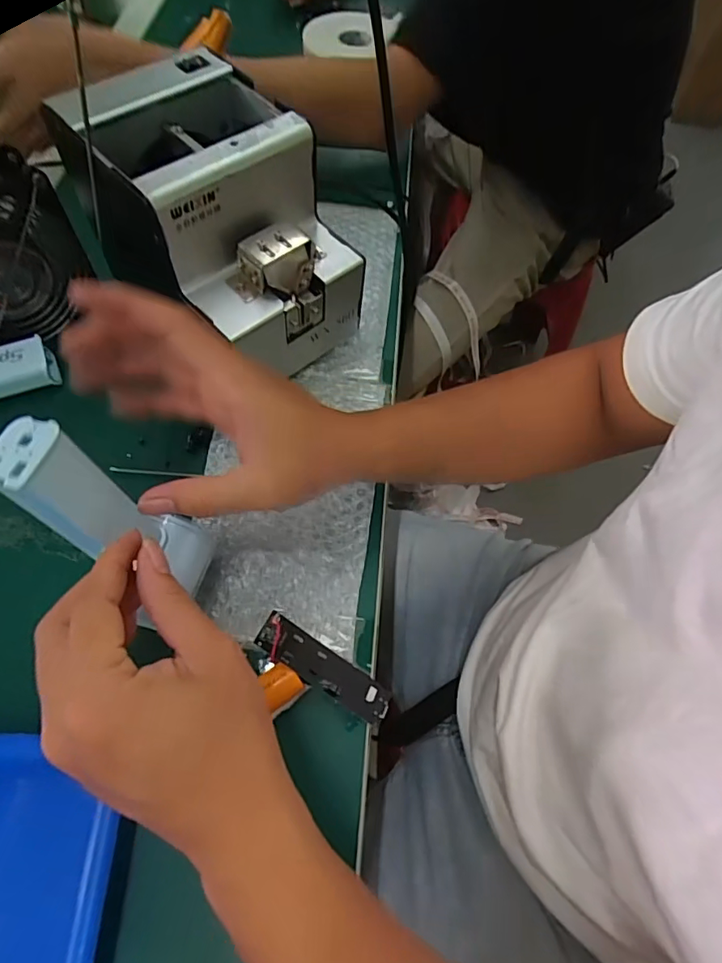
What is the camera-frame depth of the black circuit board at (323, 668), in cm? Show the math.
Edges: (262, 628), (386, 713)
Physical size across the line of sight: about 9.1 cm
Size in pixels = sqrt((386 - 262)^2 + (713 - 628)^2) = 150 px
Focal length: about 510 px
Distance from the camera = focal length * physical size / size in pixels = 510 * 9.1 / 150 = 30.9 cm
